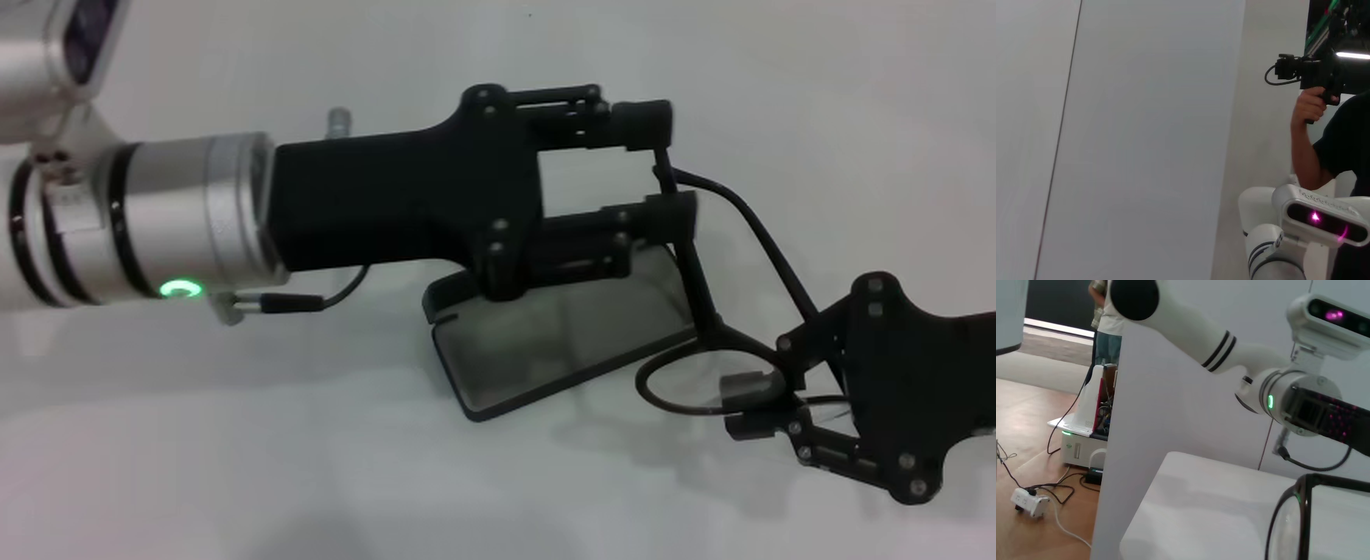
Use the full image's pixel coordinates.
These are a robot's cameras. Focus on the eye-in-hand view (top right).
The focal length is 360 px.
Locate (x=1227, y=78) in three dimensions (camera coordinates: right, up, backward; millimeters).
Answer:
(110, 145, -814)

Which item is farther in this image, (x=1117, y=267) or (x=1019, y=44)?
(x=1117, y=267)

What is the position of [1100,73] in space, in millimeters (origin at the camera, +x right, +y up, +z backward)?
(-181, 158, -829)

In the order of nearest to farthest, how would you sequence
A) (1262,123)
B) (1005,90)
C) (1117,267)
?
(1005,90)
(1117,267)
(1262,123)

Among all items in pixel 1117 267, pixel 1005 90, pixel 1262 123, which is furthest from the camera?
pixel 1262 123

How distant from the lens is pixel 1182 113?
811mm

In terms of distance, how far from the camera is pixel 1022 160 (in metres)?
0.681

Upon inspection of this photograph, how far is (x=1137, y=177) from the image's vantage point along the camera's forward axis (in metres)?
0.802

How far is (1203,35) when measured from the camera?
82.5 cm

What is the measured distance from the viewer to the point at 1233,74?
814mm

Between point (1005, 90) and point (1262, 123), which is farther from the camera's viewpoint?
point (1262, 123)

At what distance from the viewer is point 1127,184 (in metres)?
0.802

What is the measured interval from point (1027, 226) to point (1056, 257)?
4.34 inches

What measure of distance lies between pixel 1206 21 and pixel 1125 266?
581mm

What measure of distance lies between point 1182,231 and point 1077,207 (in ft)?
0.789

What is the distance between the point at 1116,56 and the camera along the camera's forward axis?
0.831 m

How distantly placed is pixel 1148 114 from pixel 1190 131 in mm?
103

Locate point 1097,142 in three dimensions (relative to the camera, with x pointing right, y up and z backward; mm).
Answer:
(-187, -2, -815)

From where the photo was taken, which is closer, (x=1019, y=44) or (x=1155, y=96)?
(x=1019, y=44)

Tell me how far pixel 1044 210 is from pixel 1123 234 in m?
0.184

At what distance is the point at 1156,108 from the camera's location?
81.5 centimetres

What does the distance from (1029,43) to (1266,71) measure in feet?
4.058

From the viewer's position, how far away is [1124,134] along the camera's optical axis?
0.813 meters
